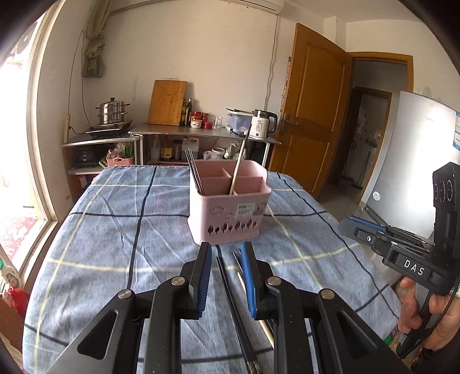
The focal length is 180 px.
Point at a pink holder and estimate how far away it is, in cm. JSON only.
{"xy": [230, 201], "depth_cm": 30.7}
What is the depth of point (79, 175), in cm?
117.4
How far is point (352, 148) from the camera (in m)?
2.758
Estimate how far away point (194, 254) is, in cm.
30.7
